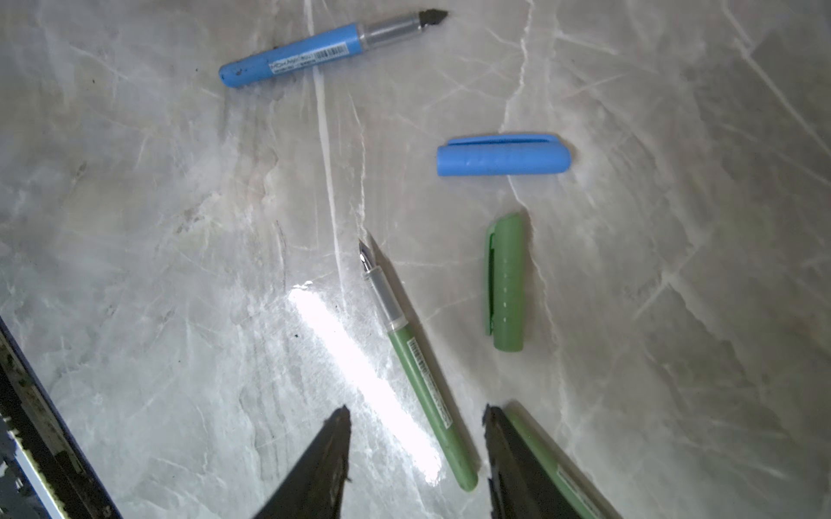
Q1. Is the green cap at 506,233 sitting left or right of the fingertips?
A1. Right.

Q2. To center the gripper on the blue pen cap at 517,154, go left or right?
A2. Right.

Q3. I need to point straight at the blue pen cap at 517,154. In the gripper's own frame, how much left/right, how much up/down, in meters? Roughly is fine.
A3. 0.05m right, 0.07m up.

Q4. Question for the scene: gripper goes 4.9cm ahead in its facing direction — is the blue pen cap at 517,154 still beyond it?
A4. Yes.

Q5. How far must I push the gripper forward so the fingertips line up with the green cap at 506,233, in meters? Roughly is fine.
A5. 0.06m.

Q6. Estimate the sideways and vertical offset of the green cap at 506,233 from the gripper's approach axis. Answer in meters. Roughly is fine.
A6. 0.04m right, 0.04m up.

